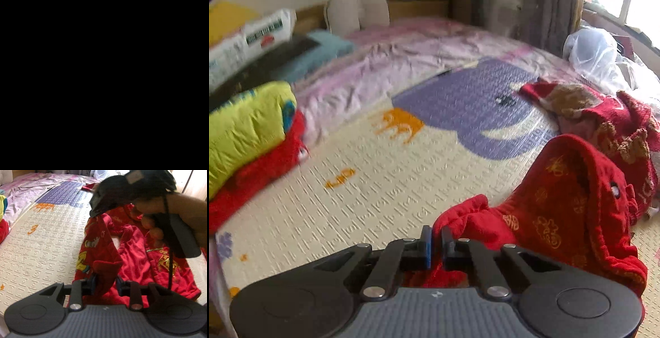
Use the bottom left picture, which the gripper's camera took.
the spot at <187, 229> depth - 9 cm
distance from camera to the cream embossed foam play mat at <39, 249> - 23 cm
the spot at <41, 269> compared to the spot at <54, 219>, nearer - the spot at <41, 269>
the spot at <59, 268> camera distance - 21 cm
depth of the spot at <128, 234> - 31 cm
the spot at <125, 252> depth - 28 cm
the spot at <34, 237> depth value - 24 cm
the cream embossed foam play mat at <39, 249> distance from the spot at <128, 234> - 26 cm
